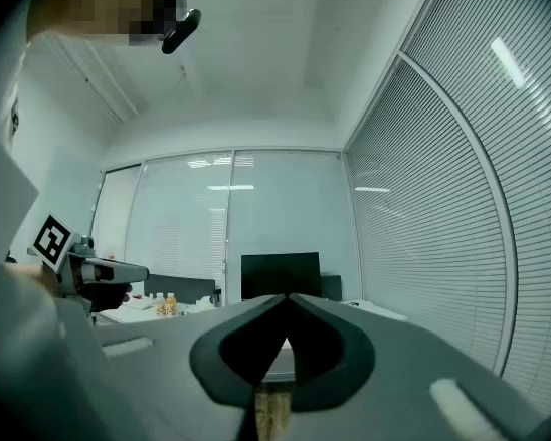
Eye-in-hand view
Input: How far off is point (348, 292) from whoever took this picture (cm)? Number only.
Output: 118.7
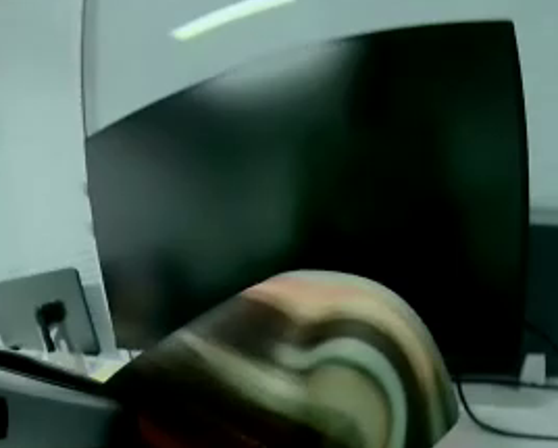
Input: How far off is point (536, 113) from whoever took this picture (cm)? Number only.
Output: 37.8
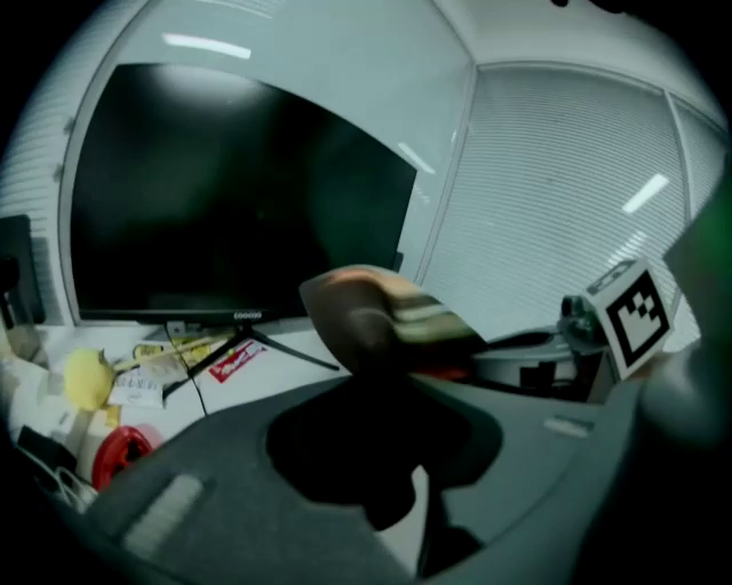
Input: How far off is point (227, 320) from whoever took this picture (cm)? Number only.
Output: 21.9
